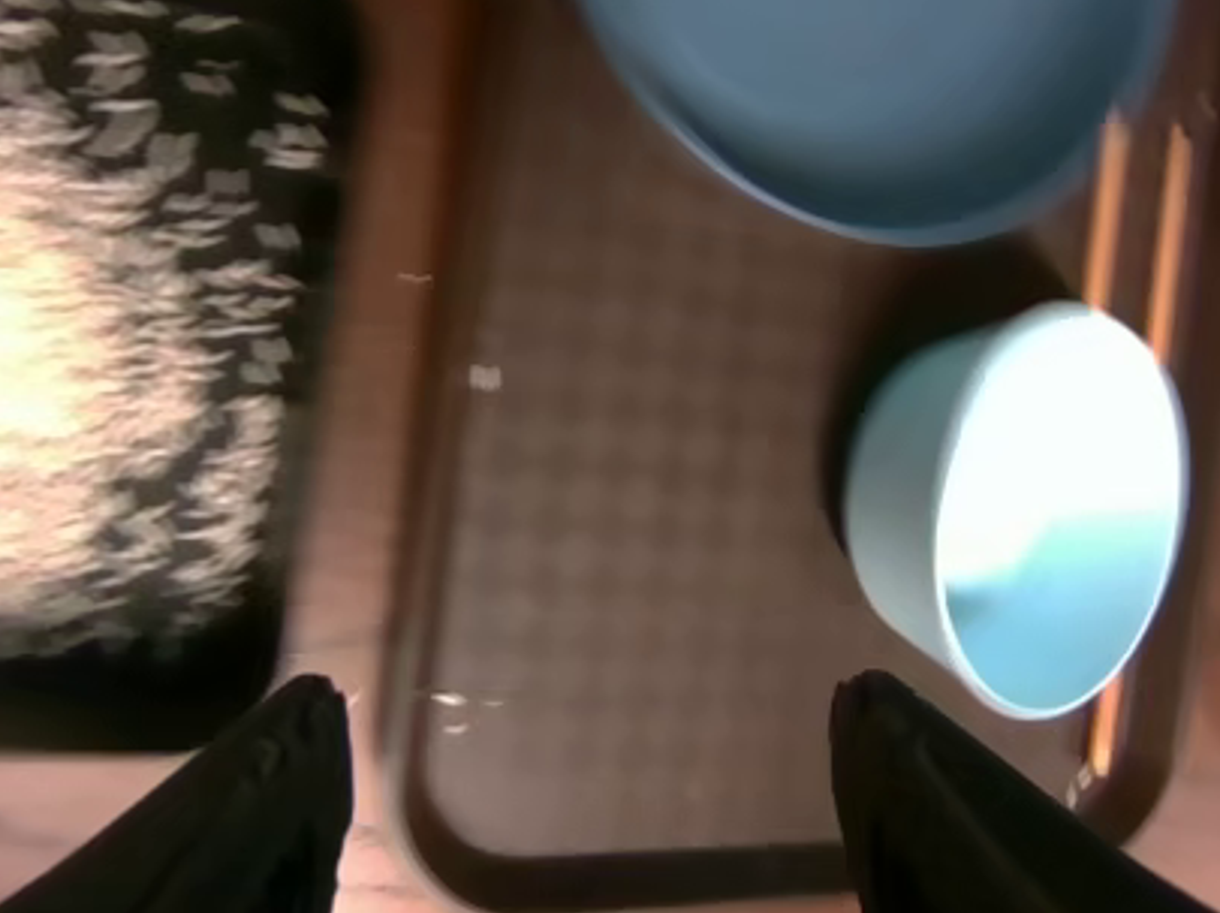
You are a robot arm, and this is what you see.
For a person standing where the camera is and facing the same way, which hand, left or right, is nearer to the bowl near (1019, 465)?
Right.
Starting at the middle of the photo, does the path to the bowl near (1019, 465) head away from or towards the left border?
Away from.
